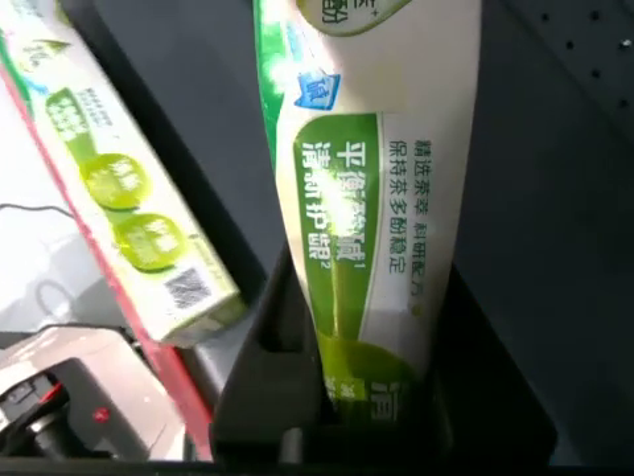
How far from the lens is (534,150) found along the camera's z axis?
268 millimetres

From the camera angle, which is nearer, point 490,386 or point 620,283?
point 490,386

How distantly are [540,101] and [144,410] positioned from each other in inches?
34.61

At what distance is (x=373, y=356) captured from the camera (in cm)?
7.2

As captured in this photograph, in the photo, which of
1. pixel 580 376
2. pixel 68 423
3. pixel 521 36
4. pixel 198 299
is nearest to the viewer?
pixel 198 299

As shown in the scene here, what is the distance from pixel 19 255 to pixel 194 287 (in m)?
1.223

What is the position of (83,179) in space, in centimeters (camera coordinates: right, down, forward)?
(-10.2, -2.6, 19.3)

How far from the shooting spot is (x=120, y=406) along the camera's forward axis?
87.6 cm

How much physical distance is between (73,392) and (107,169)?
86.6cm

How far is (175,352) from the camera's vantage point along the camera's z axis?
22.8 centimetres

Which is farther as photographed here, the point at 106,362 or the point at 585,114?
the point at 106,362

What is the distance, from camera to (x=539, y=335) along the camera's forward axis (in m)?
0.236

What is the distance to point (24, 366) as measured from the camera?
89.2 cm

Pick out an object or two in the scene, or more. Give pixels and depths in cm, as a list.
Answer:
- box (98, 185): 19.2 cm

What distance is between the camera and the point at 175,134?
0.260m

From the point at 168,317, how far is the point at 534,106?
9.87 inches

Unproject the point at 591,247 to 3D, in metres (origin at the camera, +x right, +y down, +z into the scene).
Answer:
(0.159, 0.006, 0.252)

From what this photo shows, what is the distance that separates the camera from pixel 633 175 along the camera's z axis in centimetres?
26.6
